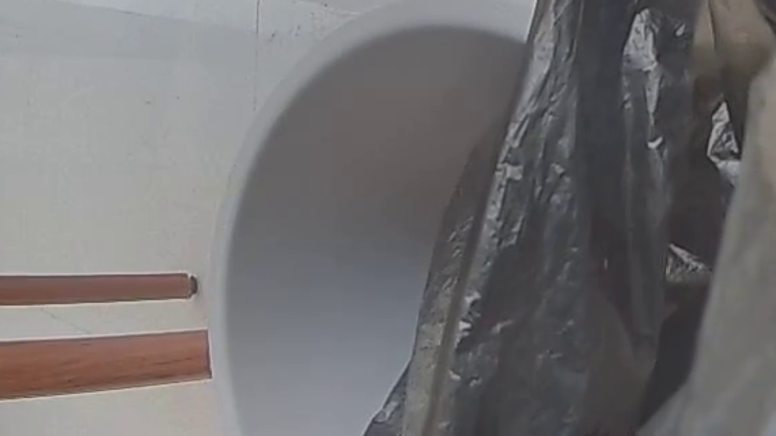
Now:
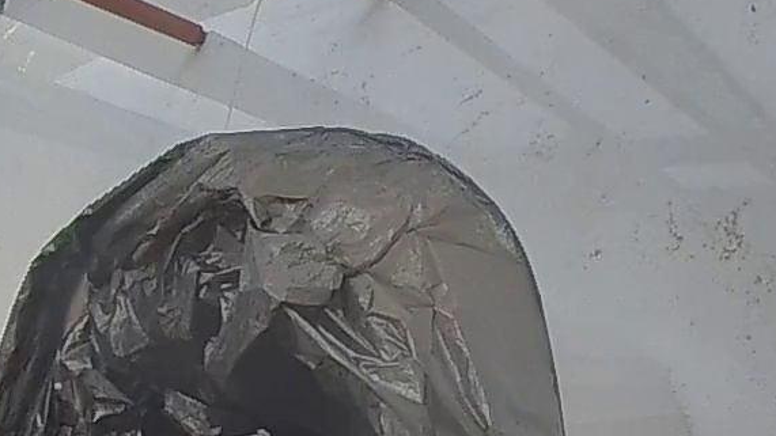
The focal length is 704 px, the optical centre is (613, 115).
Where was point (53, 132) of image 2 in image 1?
[63, 38]
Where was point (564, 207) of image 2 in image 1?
hidden
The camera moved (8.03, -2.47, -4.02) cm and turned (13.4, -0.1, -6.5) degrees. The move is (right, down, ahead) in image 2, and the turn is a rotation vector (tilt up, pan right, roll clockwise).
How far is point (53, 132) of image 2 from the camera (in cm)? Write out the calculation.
In image 1: (63, 38)
Lens distortion: too large to triangulate
Estimated depth ≈ 99.2 cm
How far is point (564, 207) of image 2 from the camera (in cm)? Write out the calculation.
In image 1: hidden, so can't triangulate
Estimated depth ≈ 46.2 cm
